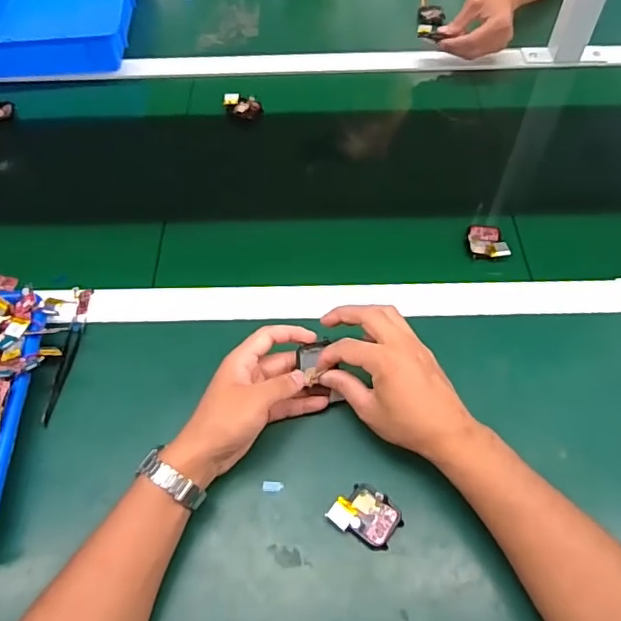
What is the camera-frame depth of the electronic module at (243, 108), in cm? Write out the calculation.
Edge pixels: (222, 103), (263, 111)
Actual size parallel to the image plane ≈ 5.8 cm
Apparent size = √((263 − 222)² + (111 − 103)²) = 42 px
Focal length ≈ 540 px
Distance = focal length × actual size ÷ apparent size = 540 × 5.8 ÷ 42 = 74.6 cm
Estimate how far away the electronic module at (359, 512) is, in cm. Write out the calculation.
Edge pixels: (337, 496), (393, 533)
Actual size parallel to the image plane ≈ 5.5 cm
Apparent size = √((393 − 337)² + (533 − 496)²) = 67 px
Distance = focal length × actual size ÷ apparent size = 540 × 5.5 ÷ 67 = 44.3 cm
